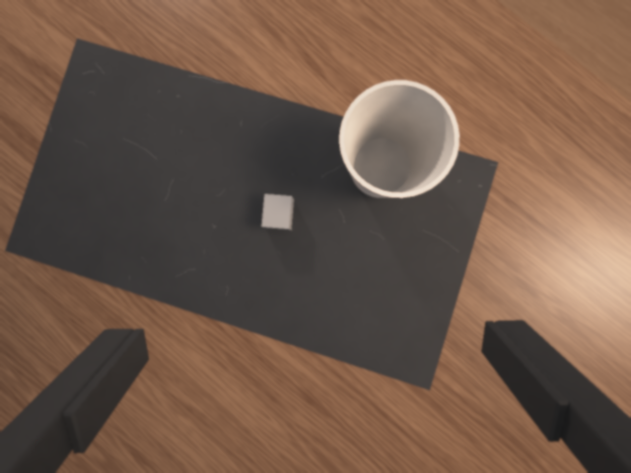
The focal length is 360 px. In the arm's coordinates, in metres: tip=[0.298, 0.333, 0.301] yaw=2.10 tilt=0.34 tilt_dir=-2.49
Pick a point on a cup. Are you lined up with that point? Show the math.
Cup: pixel (398, 139)
Spot straight below the gripper: (324, 279)
Gap right in the picture ~ 0.067 m
Gap up in the picture ~ 0.122 m
Picture right, in the arm's axes = (cos(yaw), sin(yaw)) = (cos(2.10), sin(2.10)) = (-0.505, 0.863)
Picture up, in the arm's axes = (-sin(yaw), cos(yaw)) = (-0.863, -0.505)
Move = gap right * picture right + gap up * picture up = 0.067 * (-0.505, 0.863) + 0.122 * (-0.863, -0.505) = (-0.139, -0.004) m
Target = tip + move = (0.298, 0.333) + (-0.139, -0.004) = (0.159, 0.329) m
Length of the move = sqrt((-0.139)**2 + (-0.004)**2) = 0.139 m
Lined up (within 0.02 m)? 0.139 >= 0.02, so no
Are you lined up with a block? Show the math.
Block: pixel (277, 212)
Spot straight below the gripper: (324, 279)
Gap right in the picture ~ -0.039 m
Gap up in the picture ~ 0.059 m
Picture right, in the arm's axes = (cos(yaw), sin(yaw)) = (cos(2.10), sin(2.10)) = (-0.505, 0.863)
Picture up, in the arm's axes = (-sin(yaw), cos(yaw)) = (-0.863, -0.505)
Move = gap right * picture right + gap up * picture up = -0.039 * (-0.505, 0.863) + 0.059 * (-0.863, -0.505) = (-0.031, -0.063) m
Target = tip + move = (0.298, 0.333) + (-0.031, -0.063) = (0.267, 0.270) m
Length of the move = sqrt((-0.031)**2 + (-0.063)**2) = 0.070 m
Lined up (within 0.02 m)? 0.070 >= 0.02, so no
